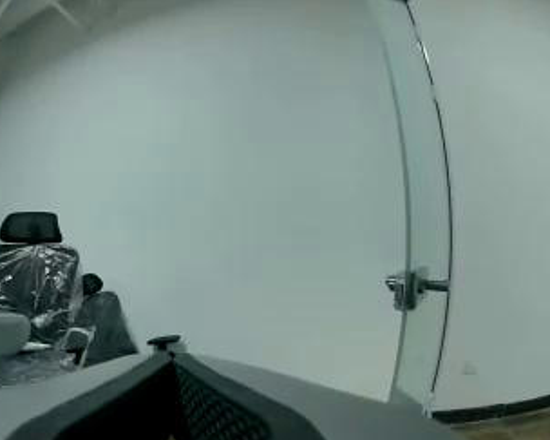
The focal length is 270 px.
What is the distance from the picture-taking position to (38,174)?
4.989ft

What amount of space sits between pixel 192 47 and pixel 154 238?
1.240 metres

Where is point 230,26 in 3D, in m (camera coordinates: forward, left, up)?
(1.534, 0.202, 1.228)

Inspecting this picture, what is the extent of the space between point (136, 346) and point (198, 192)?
1.010m

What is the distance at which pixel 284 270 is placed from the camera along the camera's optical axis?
4.605ft

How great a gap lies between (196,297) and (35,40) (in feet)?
9.257

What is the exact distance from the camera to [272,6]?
152.8cm

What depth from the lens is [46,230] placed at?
988 mm

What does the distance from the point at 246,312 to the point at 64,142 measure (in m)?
1.732

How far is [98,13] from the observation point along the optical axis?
161.9 cm

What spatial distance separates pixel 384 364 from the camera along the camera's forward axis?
1.336m

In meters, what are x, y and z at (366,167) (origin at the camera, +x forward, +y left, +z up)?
(1.411, -0.460, 0.256)

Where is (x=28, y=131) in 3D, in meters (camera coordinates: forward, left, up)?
(1.559, 1.948, 0.779)

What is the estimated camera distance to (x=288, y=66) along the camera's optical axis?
58.49 inches

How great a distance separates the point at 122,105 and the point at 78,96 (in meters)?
0.452

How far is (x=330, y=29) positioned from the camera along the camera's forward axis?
1.489m

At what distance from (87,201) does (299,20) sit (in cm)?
177.0

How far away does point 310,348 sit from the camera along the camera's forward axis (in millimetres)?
1367
